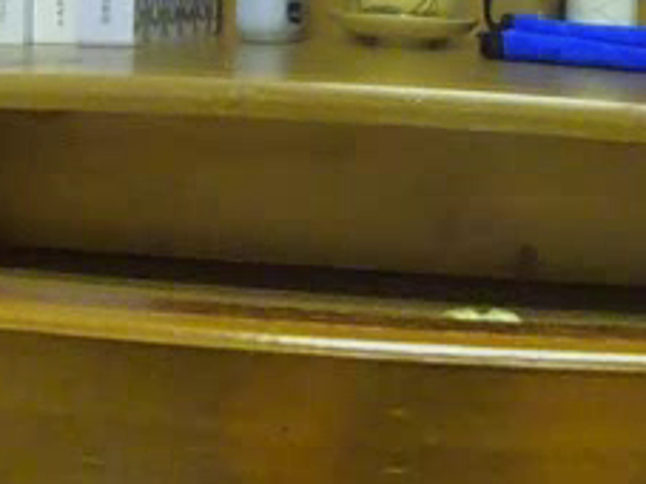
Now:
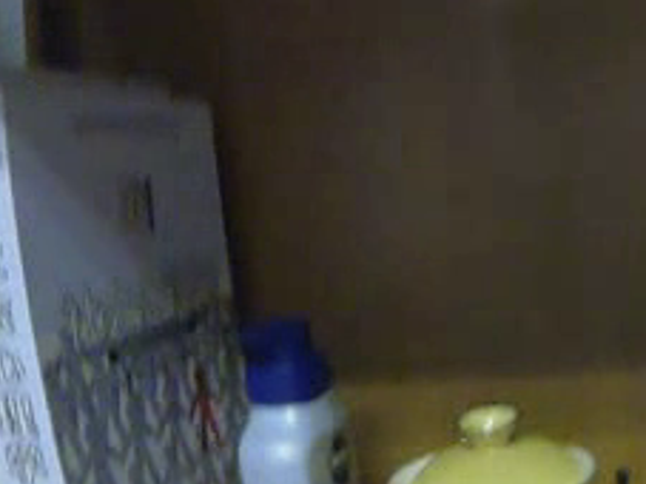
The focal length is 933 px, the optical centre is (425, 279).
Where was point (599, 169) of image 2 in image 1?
out of view
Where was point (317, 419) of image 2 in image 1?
out of view
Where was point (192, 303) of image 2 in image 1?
out of view
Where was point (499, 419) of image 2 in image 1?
out of view
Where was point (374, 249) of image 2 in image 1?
out of view
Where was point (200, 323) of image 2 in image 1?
out of view
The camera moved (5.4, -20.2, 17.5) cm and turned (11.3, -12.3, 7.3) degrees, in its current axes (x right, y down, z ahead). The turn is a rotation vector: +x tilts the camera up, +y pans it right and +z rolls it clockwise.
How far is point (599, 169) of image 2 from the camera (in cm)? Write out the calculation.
Same point in image 1: out of view, so can't triangulate
Estimated depth ≈ 42.8 cm
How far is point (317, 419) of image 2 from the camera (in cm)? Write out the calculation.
Same point in image 1: out of view, so can't triangulate
Estimated depth ≈ 35.0 cm
